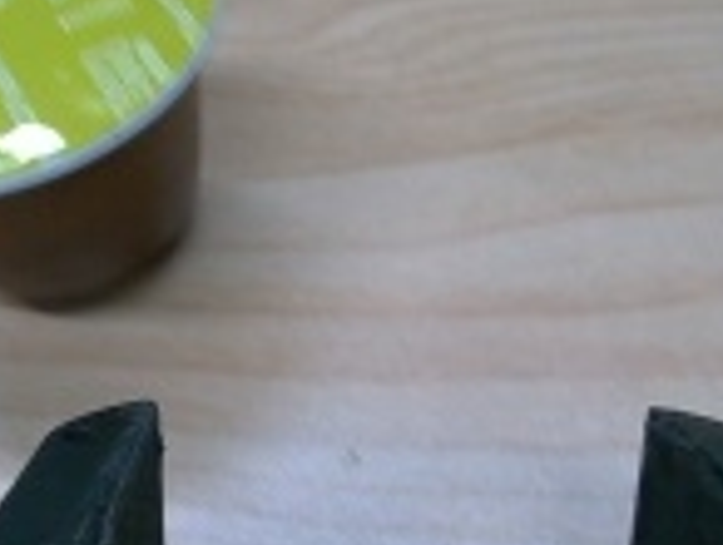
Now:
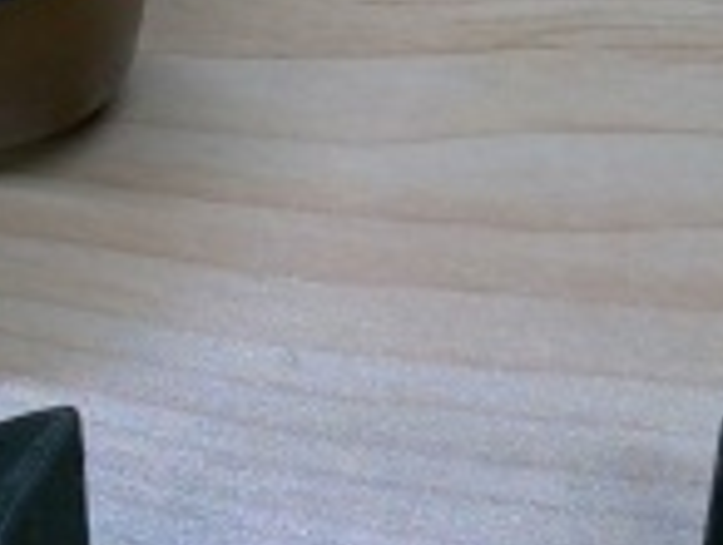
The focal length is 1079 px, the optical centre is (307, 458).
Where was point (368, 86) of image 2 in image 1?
[418, 190]
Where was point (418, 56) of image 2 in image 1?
[464, 156]
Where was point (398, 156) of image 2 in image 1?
[448, 254]
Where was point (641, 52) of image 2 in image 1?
[682, 124]
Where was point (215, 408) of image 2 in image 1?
[284, 510]
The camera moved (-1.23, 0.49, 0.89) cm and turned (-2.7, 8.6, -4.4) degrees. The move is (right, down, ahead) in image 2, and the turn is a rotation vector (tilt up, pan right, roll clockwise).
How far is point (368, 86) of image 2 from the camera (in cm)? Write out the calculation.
In image 1: (418, 190)
Lens distortion: small
Corrected for the turn = (418, 190) rotated by (2.7, -8.6, 4.4) degrees = (278, 140)
Parallax in x = 278 - 368 = -90 px
Pixels from centre = 278 - 307 = -29 px
Depth = (focal length * move right - pixels from centre * move ahead) / parallax = (1079 * (-1.23) - (-29) * 0.89) / (-90) = (-1327.17 - (-25.81)) / (-90) = -1301.36 / (-90) = 14.5 cm
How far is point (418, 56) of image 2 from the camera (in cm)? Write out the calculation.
In image 1: (464, 156)
Lens distortion: small
Corrected for the turn = (464, 156) rotated by (2.7, -8.6, 4.4) degrees = (327, 111)
Parallax in x = 327 - 418 = -91 px
Pixels from centre = 327 - 307 = 20 px
Depth = (focal length * move right - pixels from centre * move ahead) / parallax = (1079 * (-1.23) - 20 * 0.89) / (-91) = (-1327.17 - 17.8) / (-91) = -1344.97 / (-91) = 14.8 cm
